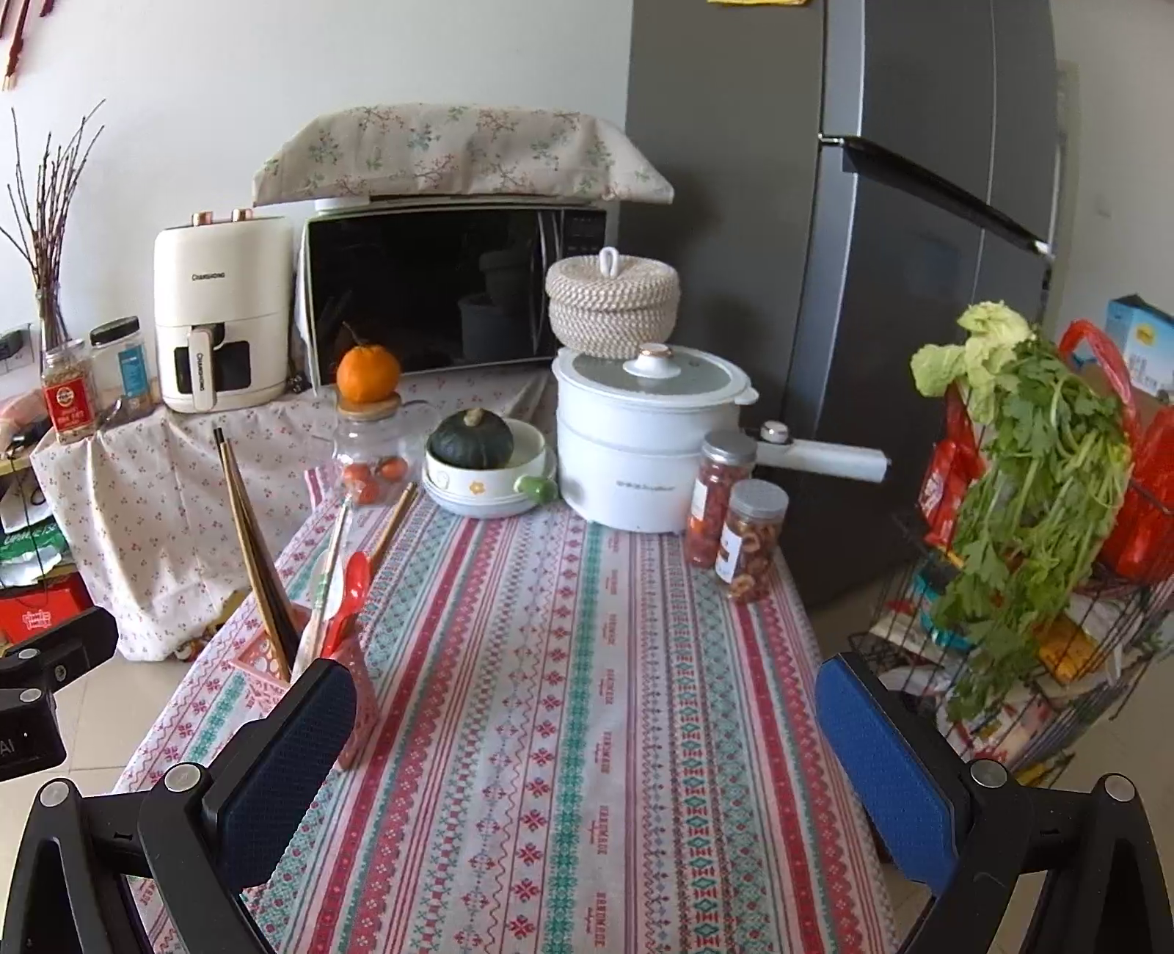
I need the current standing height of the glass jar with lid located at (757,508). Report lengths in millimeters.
about 118 mm
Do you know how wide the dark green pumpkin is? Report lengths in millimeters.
about 105 mm
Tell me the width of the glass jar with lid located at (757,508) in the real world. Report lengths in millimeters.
about 55 mm
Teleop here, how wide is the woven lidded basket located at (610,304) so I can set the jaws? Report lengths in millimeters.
about 156 mm
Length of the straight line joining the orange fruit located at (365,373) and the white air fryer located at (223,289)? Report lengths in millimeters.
about 292 mm
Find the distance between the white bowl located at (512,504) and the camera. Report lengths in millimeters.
about 649 mm
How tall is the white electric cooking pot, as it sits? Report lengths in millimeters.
about 193 mm
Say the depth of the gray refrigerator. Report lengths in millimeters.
about 559 mm
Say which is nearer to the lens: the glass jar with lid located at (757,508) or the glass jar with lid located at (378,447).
the glass jar with lid located at (757,508)
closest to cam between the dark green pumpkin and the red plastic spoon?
the red plastic spoon
